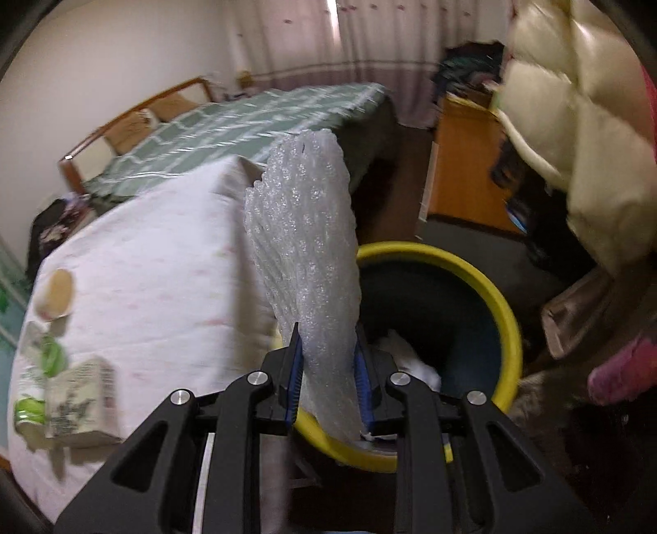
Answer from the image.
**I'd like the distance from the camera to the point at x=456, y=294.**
Around 264 millimetres.

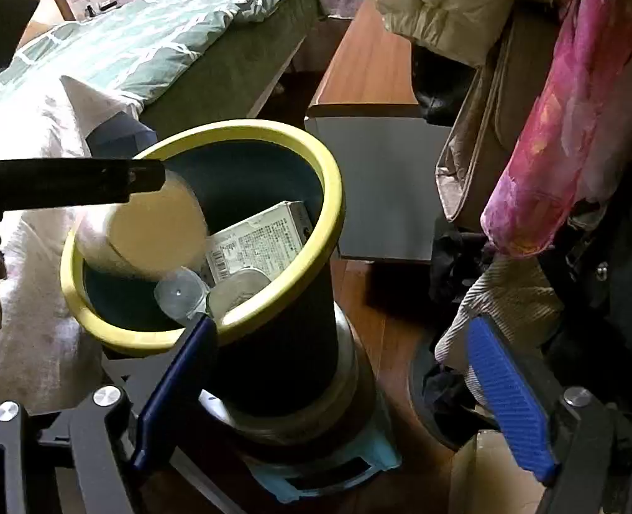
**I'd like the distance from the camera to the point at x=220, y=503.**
Around 575 millimetres.

